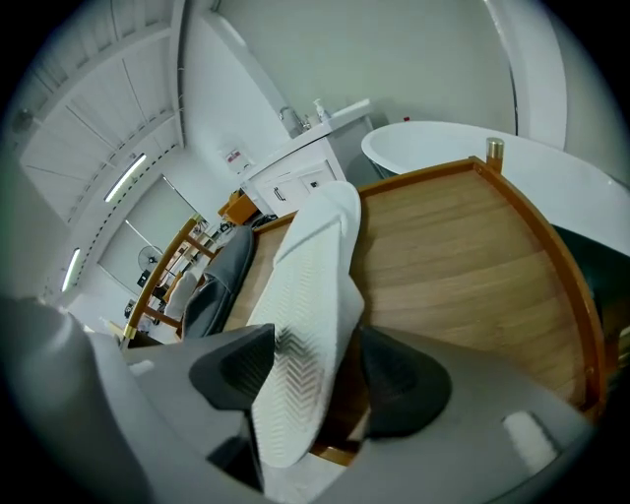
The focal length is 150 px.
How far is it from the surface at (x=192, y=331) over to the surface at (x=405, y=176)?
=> 0.43 m.
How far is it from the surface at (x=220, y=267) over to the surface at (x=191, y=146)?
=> 5.06 m.
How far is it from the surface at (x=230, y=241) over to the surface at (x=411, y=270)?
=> 0.36 m.
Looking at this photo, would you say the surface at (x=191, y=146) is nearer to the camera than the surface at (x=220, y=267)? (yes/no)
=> No.
